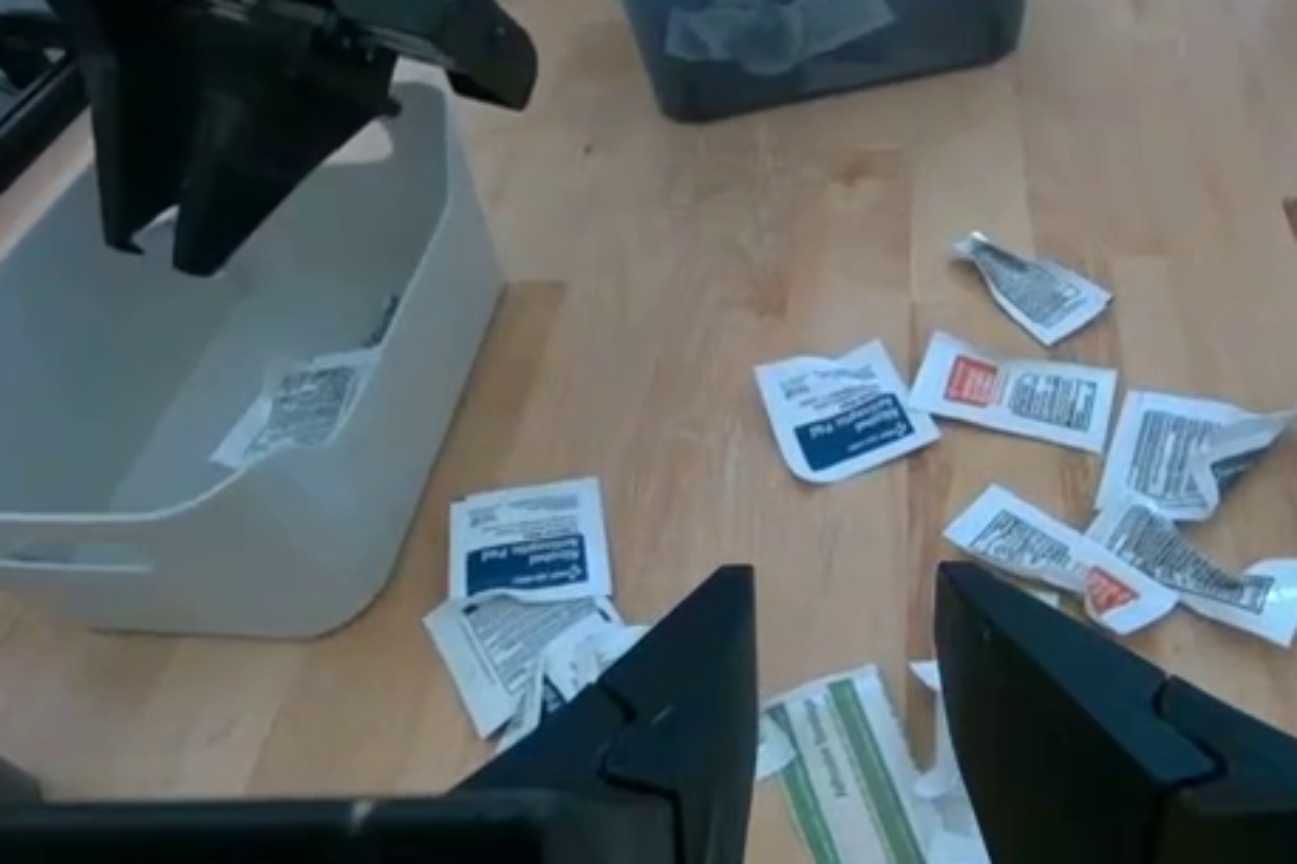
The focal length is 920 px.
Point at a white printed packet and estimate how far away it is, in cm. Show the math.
Position in the image: (848, 426)
Opposite edges: (775, 431), (901, 389)
Size in pixels = sqrt((901 - 775)^2 + (431 - 389)^2) = 133 px
Actual size ≈ 4.5 cm
Distance = focal length * actual size / size in pixels = 920 * 4.5 / 133 = 31.1 cm
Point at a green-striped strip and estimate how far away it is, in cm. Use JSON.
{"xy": [805, 805], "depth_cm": 23.4}
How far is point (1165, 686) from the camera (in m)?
0.073
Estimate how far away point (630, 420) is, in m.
0.327
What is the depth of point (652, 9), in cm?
39.7
